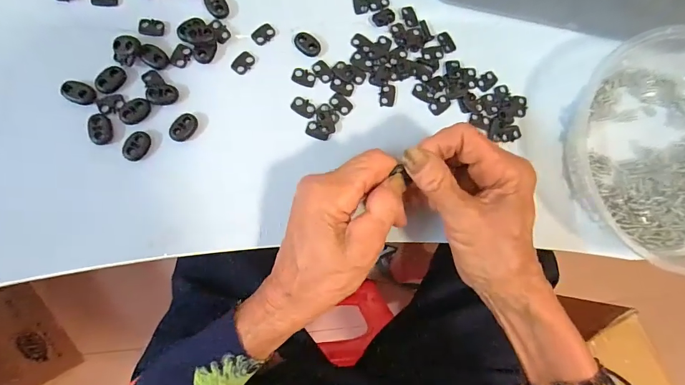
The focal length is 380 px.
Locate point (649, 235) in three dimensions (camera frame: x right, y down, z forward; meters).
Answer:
(0.246, 0.035, 0.306)

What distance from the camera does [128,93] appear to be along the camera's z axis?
0.904 ft

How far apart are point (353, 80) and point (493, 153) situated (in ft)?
0.415

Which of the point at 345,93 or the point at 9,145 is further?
the point at 9,145

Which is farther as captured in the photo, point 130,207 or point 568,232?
point 130,207

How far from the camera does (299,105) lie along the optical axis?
11.62 inches

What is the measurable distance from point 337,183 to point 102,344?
956 mm

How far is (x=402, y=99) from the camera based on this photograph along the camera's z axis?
0.307 metres

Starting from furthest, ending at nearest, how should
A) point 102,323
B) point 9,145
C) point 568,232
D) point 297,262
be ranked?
point 102,323, point 9,145, point 568,232, point 297,262

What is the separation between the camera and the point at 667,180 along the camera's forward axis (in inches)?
12.40

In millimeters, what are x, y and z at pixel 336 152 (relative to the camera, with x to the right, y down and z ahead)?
(-5, -31, 296)

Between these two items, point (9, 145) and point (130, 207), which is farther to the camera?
point (130, 207)

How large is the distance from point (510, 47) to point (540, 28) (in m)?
0.035

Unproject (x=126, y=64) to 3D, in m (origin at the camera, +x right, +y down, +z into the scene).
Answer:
(-0.157, -0.093, 0.276)

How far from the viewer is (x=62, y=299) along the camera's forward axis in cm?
81.9

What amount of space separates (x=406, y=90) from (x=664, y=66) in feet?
0.737

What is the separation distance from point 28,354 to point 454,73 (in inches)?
37.39

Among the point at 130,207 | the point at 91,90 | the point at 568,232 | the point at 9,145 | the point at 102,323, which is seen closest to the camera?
the point at 91,90

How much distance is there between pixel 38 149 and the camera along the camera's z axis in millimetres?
587

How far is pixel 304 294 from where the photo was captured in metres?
0.230

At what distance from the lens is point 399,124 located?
0.305 metres

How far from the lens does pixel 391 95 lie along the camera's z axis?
1.007 ft

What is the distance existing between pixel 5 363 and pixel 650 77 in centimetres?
107.3
